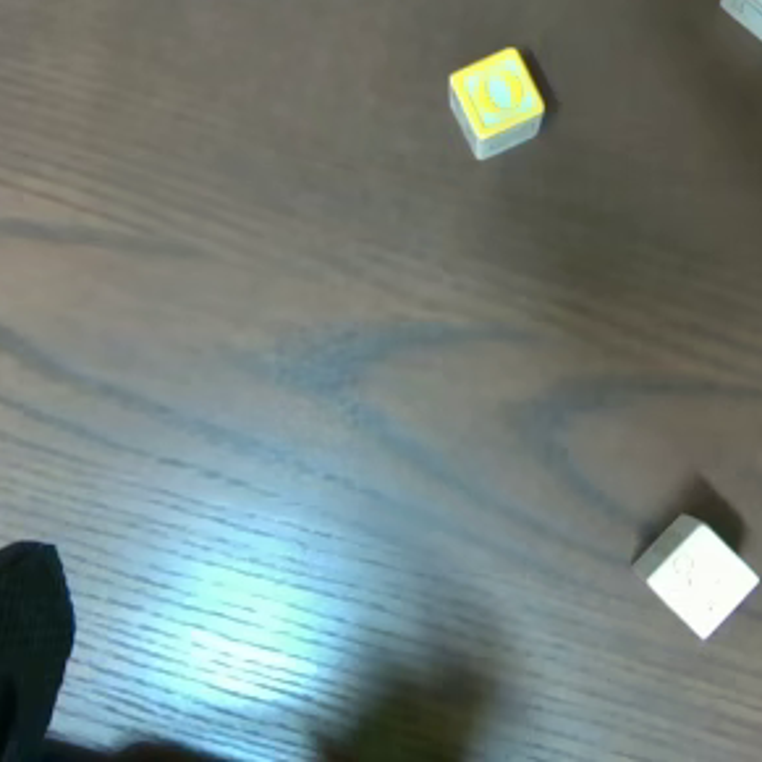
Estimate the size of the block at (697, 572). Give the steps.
Real size ≈ 3.1 cm
Edge pixels: (667, 604), (726, 544)
Size in the image = √((726 − 667)² + (604 − 544)²) = 84 px
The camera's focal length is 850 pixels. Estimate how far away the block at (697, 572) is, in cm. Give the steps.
Distance = focal length × real size / size in the image = 850 × 3.1 / 84 = 31.4 cm
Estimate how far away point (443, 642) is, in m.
0.335
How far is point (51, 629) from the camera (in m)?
0.093
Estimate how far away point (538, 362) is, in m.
0.351
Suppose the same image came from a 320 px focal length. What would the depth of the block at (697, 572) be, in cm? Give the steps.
Distance = focal length × real size / size in the image = 320 × 3.1 / 84 = 11.8 cm
